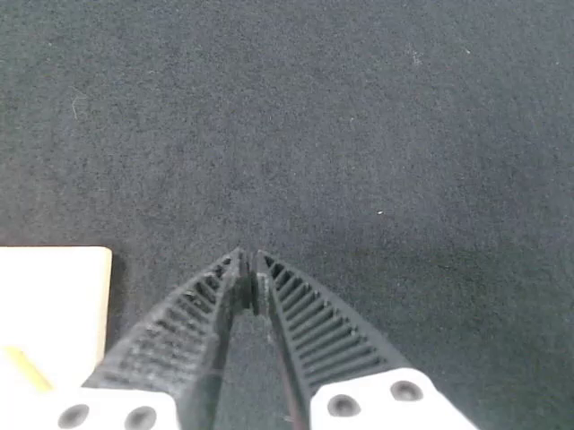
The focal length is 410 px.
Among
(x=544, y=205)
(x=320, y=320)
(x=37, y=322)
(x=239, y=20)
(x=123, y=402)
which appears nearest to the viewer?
(x=123, y=402)

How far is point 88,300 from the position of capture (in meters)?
0.16

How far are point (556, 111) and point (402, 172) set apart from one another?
8.5cm

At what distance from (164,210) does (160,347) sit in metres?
0.10

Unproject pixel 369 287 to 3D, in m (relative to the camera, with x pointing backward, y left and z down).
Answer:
(-0.171, -0.037, 0.033)

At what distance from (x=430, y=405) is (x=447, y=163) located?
0.444ft

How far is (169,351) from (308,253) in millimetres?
93

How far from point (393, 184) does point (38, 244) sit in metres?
0.15

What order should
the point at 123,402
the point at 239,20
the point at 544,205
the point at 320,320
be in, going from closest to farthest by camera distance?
1. the point at 123,402
2. the point at 320,320
3. the point at 544,205
4. the point at 239,20

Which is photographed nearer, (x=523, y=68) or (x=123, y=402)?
(x=123, y=402)

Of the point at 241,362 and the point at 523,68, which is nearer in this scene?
the point at 241,362

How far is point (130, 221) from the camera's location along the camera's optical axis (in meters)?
0.17

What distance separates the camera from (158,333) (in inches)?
3.69

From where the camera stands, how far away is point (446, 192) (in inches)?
7.25

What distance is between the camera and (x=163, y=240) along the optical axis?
0.17m

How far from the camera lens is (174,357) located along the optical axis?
3.46 inches

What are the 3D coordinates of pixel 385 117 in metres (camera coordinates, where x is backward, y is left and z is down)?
(-0.194, -0.049, -0.043)

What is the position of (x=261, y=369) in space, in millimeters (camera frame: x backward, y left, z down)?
(-162, 8, 64)

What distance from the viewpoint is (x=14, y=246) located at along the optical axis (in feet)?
0.56

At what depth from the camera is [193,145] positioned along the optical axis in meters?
0.19

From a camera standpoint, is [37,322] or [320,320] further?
[37,322]

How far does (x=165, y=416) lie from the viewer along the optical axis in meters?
0.07

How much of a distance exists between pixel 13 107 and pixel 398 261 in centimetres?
18.8
